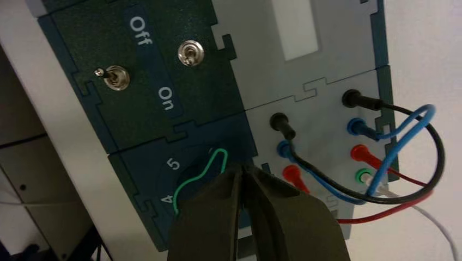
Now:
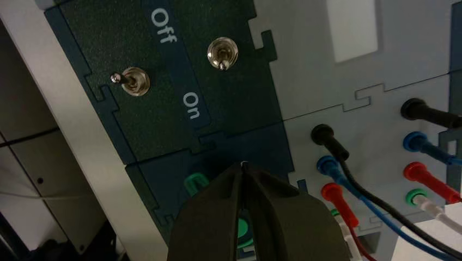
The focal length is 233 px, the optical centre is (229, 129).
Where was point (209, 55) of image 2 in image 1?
[179, 54]
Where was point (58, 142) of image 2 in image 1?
[42, 149]
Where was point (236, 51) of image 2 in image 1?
[201, 51]
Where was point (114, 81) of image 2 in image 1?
[98, 74]
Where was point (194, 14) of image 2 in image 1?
[166, 21]
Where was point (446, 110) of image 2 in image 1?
[377, 98]
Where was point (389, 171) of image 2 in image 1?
[338, 153]
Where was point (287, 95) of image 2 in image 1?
[247, 88]
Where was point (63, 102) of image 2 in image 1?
[50, 105]
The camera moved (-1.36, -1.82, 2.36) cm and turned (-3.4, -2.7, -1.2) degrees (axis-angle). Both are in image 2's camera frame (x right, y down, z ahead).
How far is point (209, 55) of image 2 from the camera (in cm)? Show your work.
In image 1: (179, 54)
Lens distortion: small
Without the rotation = (179, 54) rotated by (3.4, 2.7, 1.2) degrees = (191, 38)
Parallax in x = 191 - 209 = -18 px
Pixels from centre = 191 - 229 = -38 px
Depth = (focal length * move right - pixels from centre * move ahead) / parallax = (233 * (-1.36) - (-38) * 2.36) / (-18) = (-316.88 - (-89.68)) / (-18) = -227.2 / (-18) = 12.6 cm
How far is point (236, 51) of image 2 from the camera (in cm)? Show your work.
In image 1: (201, 51)
Lens distortion: small
Without the rotation = (201, 51) rotated by (3.4, 2.7, 1.2) degrees = (213, 35)
Parallax in x = 213 - 236 = -23 px
Pixels from centre = 213 - 229 = -16 px
Depth = (focal length * move right - pixels from centre * move ahead) / parallax = (233 * (-1.36) - (-16) * 2.36) / (-23) = (-316.88 - (-37.76)) / (-23) = -279.12 / (-23) = 12.1 cm
